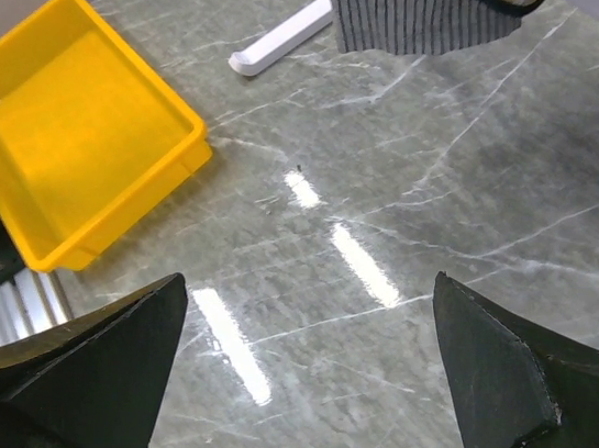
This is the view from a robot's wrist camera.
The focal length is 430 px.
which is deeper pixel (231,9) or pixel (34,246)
Pixel (231,9) is further away.
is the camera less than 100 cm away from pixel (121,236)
yep
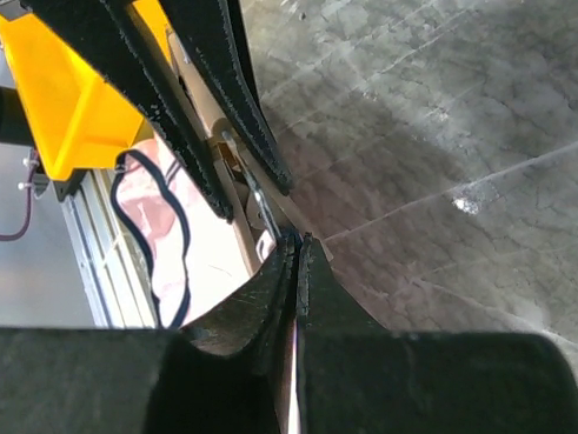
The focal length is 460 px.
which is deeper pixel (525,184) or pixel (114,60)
Pixel (525,184) is further away.
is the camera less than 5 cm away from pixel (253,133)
nope
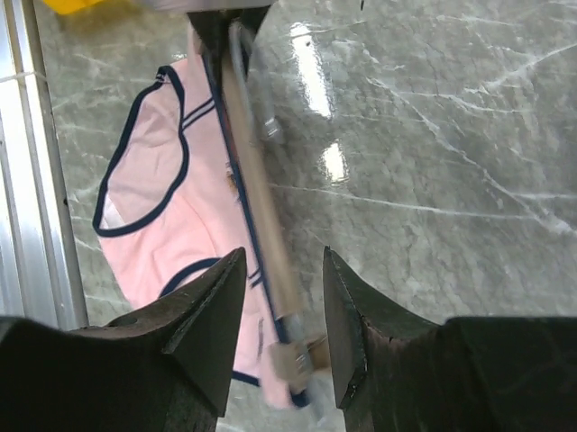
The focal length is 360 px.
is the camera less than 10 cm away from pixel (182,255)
nope
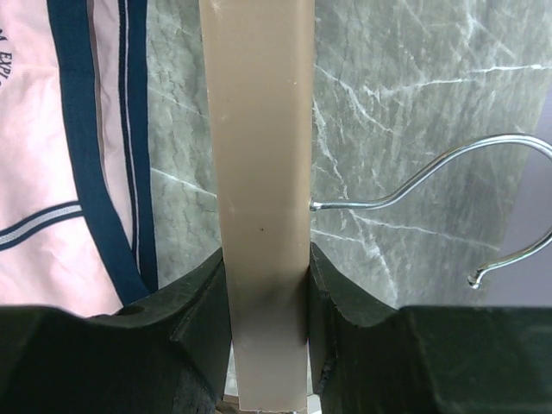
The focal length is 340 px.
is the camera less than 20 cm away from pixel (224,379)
yep
